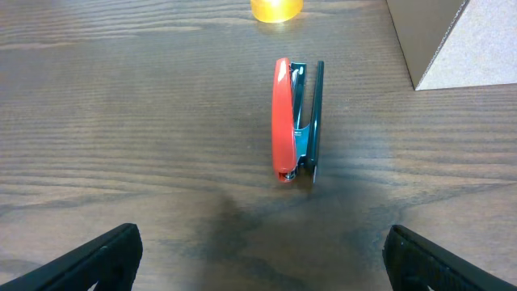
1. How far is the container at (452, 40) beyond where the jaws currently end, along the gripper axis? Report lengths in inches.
3.9
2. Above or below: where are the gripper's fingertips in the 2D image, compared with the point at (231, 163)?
below
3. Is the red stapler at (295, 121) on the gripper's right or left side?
right
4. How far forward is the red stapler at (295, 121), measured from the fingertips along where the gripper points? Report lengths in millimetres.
108
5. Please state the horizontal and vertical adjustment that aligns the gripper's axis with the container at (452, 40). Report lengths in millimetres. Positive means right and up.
118, 60
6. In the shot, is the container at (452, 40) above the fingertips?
yes
